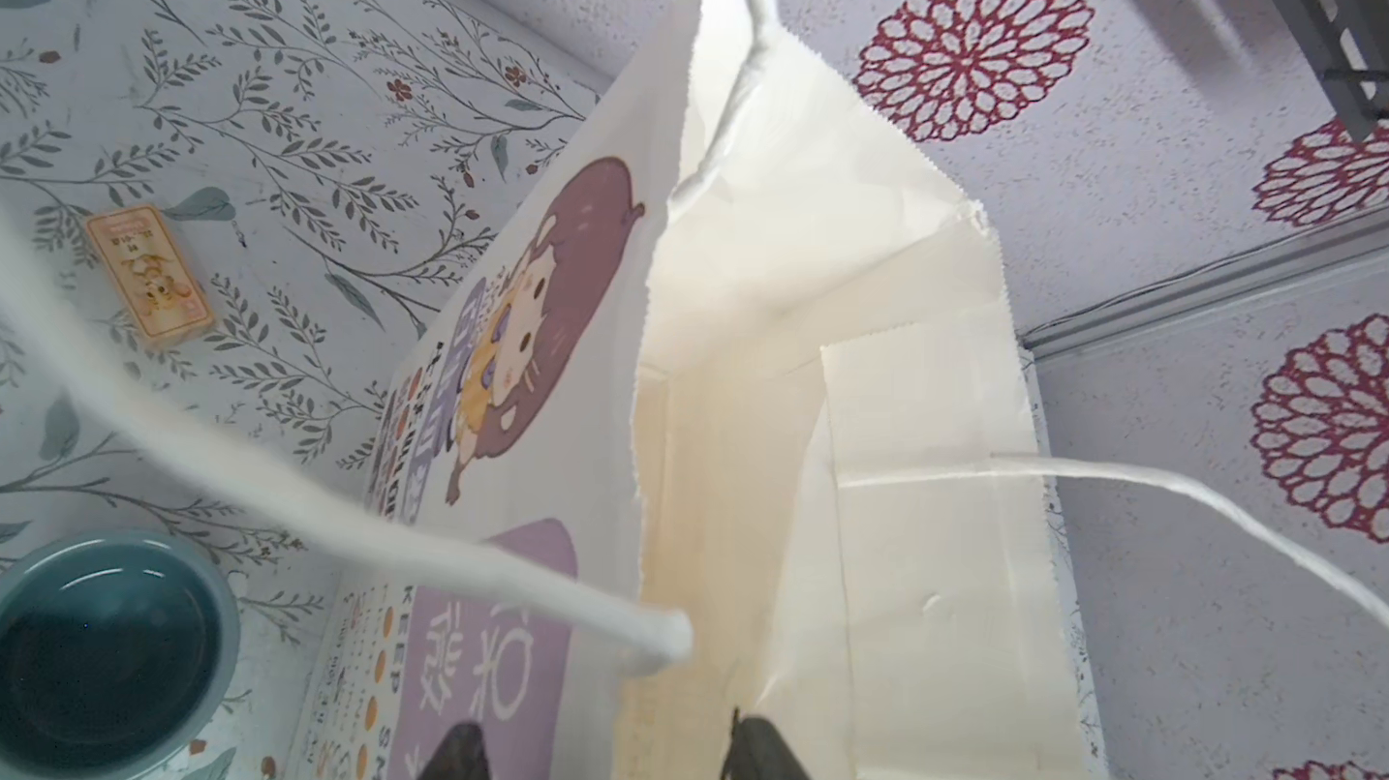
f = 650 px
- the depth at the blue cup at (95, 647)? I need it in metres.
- about 0.26 m
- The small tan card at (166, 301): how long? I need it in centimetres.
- about 6 cm
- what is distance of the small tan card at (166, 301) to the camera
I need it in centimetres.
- about 29 cm
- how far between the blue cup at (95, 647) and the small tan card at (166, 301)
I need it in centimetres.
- about 14 cm
